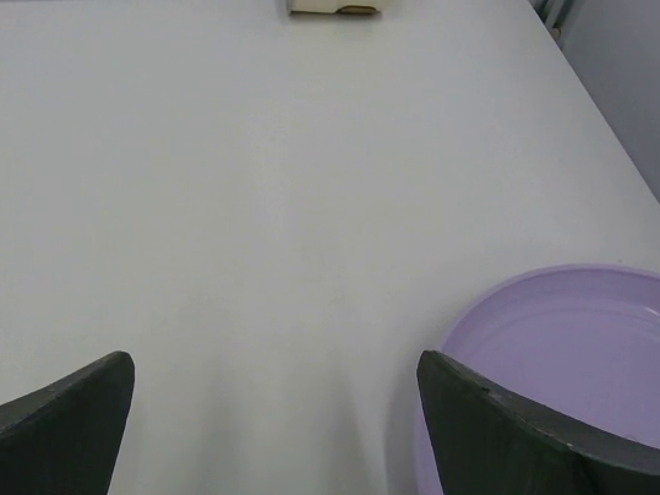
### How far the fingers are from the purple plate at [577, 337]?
Roughly 177 millimetres.

